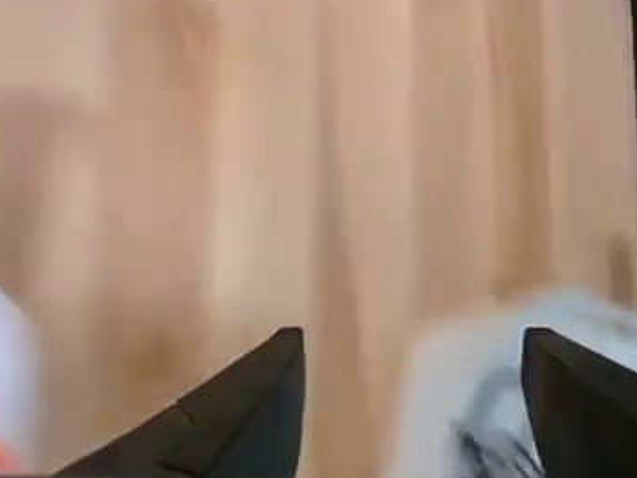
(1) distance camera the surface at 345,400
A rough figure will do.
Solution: 252 mm from the camera.
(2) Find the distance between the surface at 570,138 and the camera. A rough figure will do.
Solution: Around 299 mm.
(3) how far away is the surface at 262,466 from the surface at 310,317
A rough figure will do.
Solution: roughly 174 mm
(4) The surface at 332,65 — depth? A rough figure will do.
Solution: Looks like 263 mm.
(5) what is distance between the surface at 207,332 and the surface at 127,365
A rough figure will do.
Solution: It comes to 32 mm.
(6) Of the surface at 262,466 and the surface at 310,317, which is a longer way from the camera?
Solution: The surface at 310,317.
